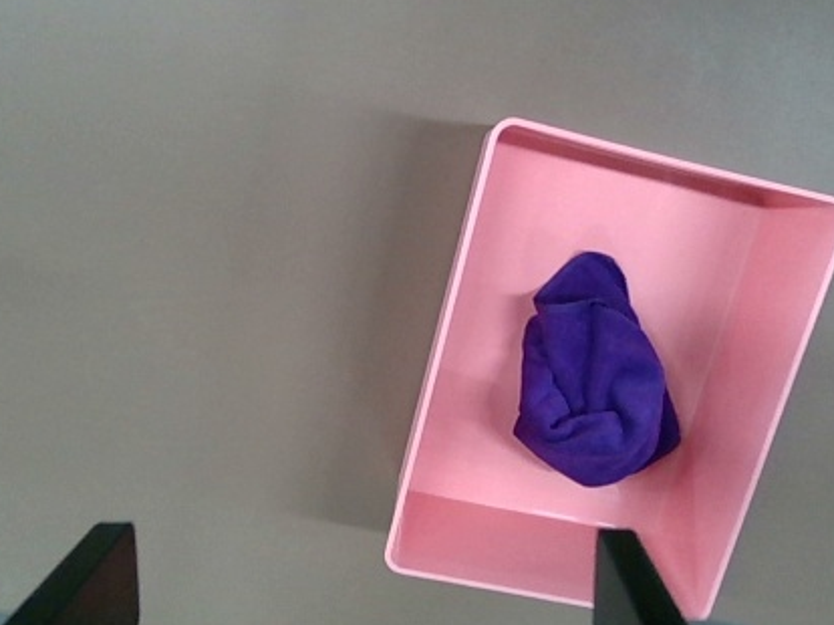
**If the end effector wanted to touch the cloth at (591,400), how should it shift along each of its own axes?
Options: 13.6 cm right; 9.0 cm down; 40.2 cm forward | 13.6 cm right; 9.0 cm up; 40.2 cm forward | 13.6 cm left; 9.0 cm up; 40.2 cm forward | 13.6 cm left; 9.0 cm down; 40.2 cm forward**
13.6 cm right; 9.0 cm down; 40.2 cm forward

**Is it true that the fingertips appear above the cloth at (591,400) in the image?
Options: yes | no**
no

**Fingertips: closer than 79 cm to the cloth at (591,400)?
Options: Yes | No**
Yes

